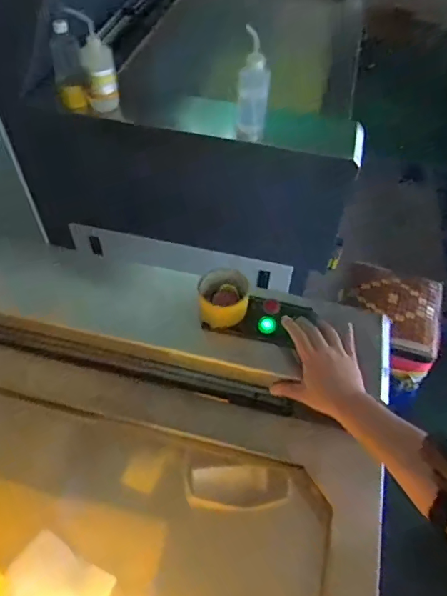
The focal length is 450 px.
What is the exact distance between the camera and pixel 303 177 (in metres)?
1.251

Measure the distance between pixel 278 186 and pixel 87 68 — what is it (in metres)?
0.589

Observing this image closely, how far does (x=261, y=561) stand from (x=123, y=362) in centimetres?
39.8

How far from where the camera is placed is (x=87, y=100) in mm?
1134

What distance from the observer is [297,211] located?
53.42 inches

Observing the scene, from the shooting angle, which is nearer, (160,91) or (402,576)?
(402,576)

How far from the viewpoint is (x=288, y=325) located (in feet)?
2.298

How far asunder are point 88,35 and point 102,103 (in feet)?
0.520

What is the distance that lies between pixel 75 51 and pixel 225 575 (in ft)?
3.682

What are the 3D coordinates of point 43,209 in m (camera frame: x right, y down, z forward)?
(-0.568, -0.281, 1.433)

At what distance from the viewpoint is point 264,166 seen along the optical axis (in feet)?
4.307

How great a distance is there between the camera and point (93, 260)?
5.013ft

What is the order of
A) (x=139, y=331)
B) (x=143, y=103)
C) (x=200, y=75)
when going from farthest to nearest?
(x=143, y=103), (x=200, y=75), (x=139, y=331)

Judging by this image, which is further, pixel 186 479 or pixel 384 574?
pixel 186 479

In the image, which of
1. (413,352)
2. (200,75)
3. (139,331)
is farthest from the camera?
(200,75)

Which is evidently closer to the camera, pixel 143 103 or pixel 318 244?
pixel 318 244

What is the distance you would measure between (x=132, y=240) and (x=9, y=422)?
67.7cm

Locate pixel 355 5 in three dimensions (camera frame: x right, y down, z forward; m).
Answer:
(0.604, -1.332, 2.063)

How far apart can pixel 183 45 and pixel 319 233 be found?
115.9cm

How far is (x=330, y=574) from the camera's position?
0.678 meters

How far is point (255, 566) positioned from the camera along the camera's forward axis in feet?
2.407

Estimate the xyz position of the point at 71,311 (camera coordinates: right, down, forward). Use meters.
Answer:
(-0.527, 0.048, 1.564)

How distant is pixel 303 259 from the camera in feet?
4.882
